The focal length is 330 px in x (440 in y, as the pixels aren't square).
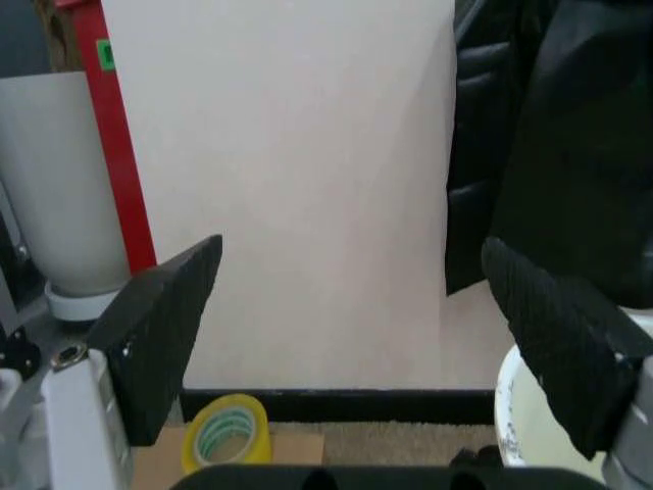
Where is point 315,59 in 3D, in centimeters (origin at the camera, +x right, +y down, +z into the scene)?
(-1.4, -18.6, 43.8)

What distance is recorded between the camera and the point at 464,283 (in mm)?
449

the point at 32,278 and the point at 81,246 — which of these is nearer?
the point at 81,246

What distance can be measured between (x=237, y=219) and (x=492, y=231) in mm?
364

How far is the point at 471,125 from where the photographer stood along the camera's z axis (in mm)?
391

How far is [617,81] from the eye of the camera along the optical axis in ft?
1.212

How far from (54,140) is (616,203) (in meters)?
1.001

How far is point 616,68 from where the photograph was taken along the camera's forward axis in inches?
14.42

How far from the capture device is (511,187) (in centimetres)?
41.3

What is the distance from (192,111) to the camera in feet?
1.575

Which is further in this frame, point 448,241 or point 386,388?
point 386,388

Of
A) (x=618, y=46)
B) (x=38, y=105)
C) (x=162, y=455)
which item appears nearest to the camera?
(x=618, y=46)

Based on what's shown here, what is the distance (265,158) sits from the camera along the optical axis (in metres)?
0.482

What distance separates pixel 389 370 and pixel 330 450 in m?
0.144

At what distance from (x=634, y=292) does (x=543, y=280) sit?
1.553 ft

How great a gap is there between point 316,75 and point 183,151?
22.1cm

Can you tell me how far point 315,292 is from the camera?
525 mm

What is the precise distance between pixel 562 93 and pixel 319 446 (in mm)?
471

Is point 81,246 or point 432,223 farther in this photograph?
point 81,246

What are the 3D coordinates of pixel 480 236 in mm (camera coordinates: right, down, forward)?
(200, -11, 431)

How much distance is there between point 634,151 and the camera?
385 mm

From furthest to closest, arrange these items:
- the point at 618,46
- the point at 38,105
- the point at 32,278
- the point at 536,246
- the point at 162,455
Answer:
the point at 32,278
the point at 38,105
the point at 162,455
the point at 536,246
the point at 618,46

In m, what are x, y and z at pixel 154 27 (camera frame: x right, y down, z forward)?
(-0.240, -0.230, 0.456)
